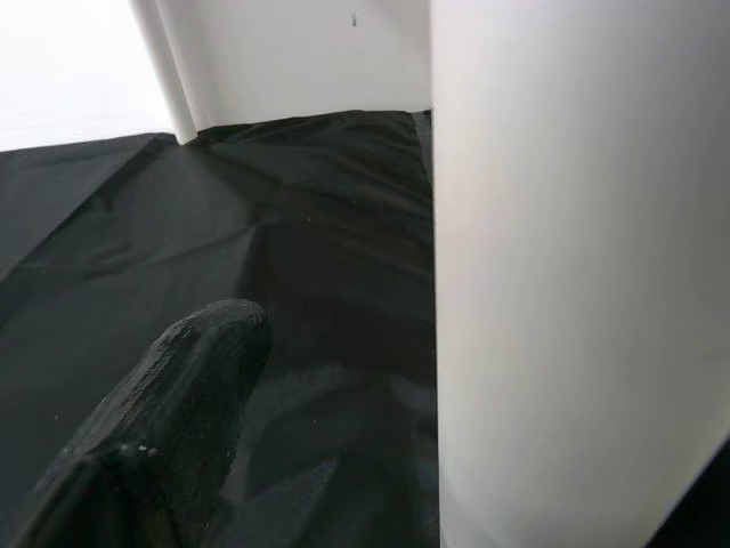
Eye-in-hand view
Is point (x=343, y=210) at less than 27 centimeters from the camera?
no
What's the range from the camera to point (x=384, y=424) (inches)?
~8 inches
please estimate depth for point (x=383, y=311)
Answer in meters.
~0.26 meters
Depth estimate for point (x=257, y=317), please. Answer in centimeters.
~9 centimeters
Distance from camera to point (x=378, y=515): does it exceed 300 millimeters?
no
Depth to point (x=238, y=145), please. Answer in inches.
~20 inches
